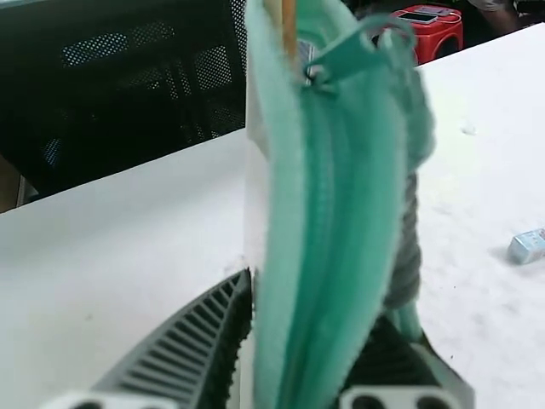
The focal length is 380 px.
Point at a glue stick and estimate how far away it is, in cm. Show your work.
Pixel: (527, 246)
Edges: (523, 233), (531, 263)
Size in pixels = √((531 − 523)² + (263 − 233)²) = 31 px
True size ≈ 2.2 cm
Distance = focal length × true size / size in pixels = 380 × 2.2 / 31 = 27.0 cm
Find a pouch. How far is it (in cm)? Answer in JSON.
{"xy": [333, 213], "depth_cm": 9.0}
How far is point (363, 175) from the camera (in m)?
0.090
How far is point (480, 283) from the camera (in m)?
0.279
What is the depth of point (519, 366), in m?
0.232
